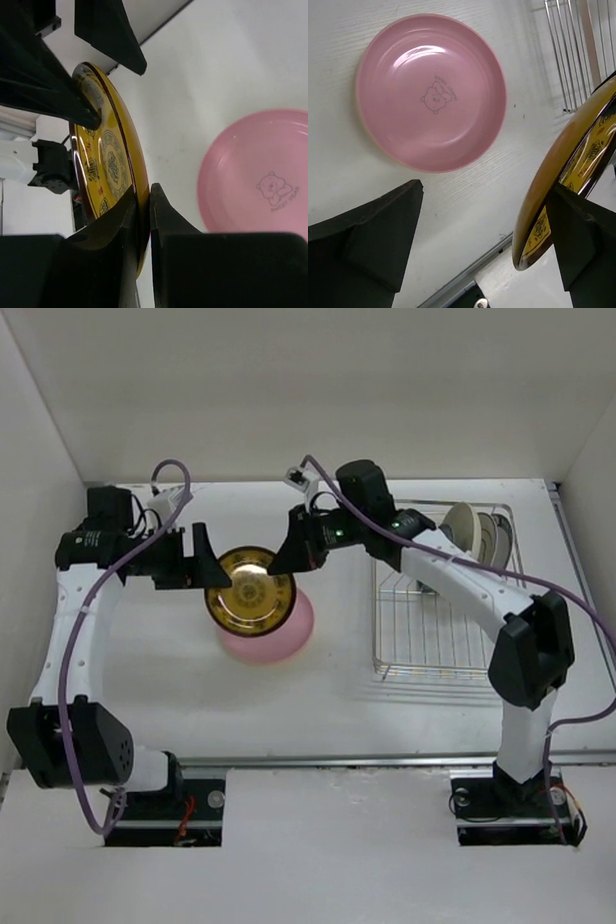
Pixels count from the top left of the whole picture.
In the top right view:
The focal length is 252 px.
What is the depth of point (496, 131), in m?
0.374
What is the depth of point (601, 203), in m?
0.591
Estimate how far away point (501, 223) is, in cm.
44.8
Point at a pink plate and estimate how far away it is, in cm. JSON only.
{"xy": [430, 91], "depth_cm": 33.6}
